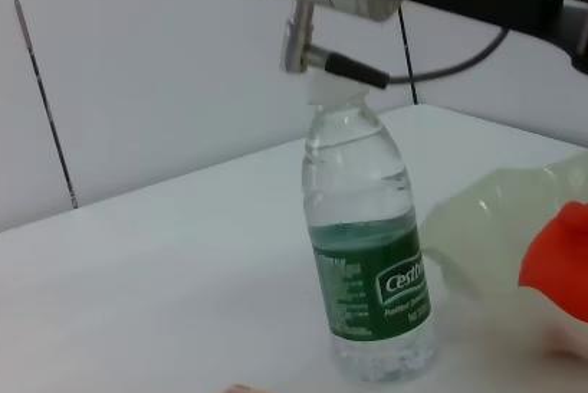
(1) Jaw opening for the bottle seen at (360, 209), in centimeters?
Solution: 5.7 cm
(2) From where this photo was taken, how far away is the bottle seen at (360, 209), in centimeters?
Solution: 45.5 cm
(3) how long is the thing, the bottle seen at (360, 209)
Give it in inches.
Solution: 6.6 in
